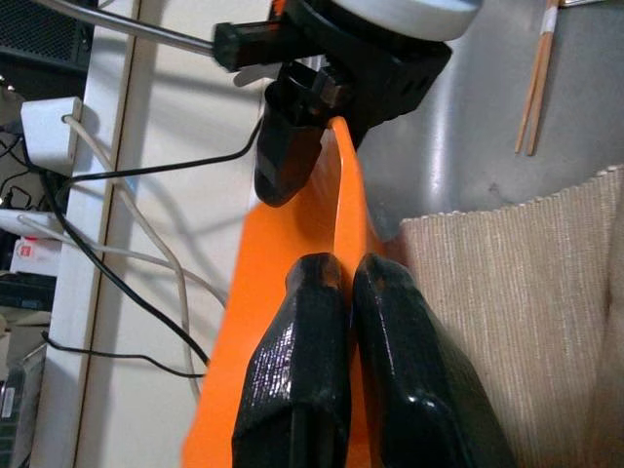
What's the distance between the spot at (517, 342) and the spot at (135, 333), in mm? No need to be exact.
~445 mm

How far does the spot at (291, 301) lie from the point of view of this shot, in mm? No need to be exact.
~75 mm

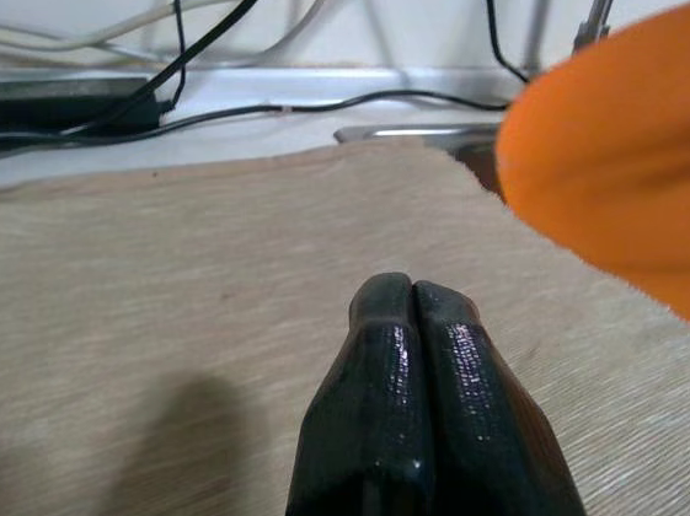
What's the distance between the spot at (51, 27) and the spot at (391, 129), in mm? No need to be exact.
~268 mm

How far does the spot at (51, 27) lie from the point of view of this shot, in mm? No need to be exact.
~381 mm

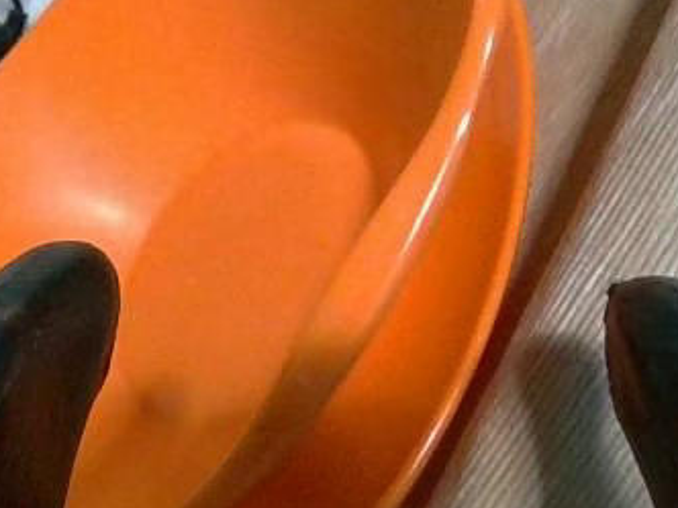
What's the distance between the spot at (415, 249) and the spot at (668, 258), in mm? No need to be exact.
~41 mm

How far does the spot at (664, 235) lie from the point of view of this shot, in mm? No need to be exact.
~124 mm

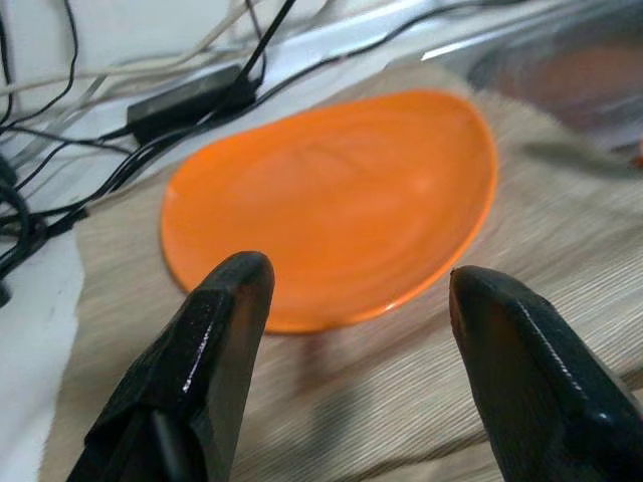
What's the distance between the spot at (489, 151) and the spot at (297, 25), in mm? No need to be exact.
~298 mm

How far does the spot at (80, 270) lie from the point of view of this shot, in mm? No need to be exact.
~308 mm

